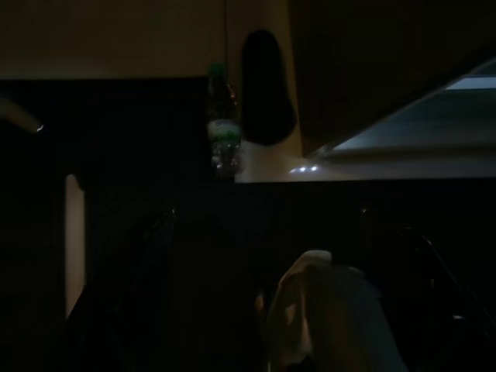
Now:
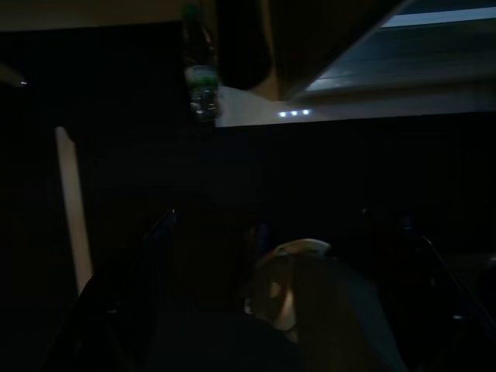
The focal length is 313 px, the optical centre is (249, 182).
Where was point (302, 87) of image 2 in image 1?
[333, 145]
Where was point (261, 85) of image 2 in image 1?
[284, 142]
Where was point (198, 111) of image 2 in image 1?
[218, 166]
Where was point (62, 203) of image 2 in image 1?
[61, 258]
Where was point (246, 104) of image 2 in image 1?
[268, 160]
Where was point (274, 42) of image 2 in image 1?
[299, 100]
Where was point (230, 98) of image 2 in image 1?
[252, 154]
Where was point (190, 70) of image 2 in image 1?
[213, 123]
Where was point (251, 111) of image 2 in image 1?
[273, 167]
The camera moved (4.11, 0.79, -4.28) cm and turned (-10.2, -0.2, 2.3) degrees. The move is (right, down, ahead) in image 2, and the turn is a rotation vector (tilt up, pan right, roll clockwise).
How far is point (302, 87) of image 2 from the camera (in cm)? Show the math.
Same point in image 1: (333, 145)
Lens distortion: small
With the camera's turn undone = (333, 145) rotated by (10.2, 0.2, -2.3) degrees = (335, 83)
Disparity in x = 335 - 302 = 33 px
Pixels from centre = 335 - 249 = 86 px
Depth = (focal length × move right - pixels from centre × move ahead) / disparity = (313 × 4.11 - 86 × (-4.28)) / 33 = (1286.43 - (-368.08)) / 33 = 1654.51 / 33 = 50.1 cm
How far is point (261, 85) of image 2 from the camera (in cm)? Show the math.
Same point in image 1: (284, 142)
Lens distortion: small
With the camera's turn undone = (284, 142) rotated by (10.2, 0.2, -2.3) degrees = (284, 82)
Disparity in x = 284 - 261 = 23 px
Pixels from centre = 284 - 249 = 35 px
Depth = (focal length × move right - pixels from centre × move ahead) / disparity = (313 × 4.11 - 35 × (-4.28)) / 23 = (1286.43 - (-149.8)) / 23 = 1436.23 / 23 = 62.4 cm
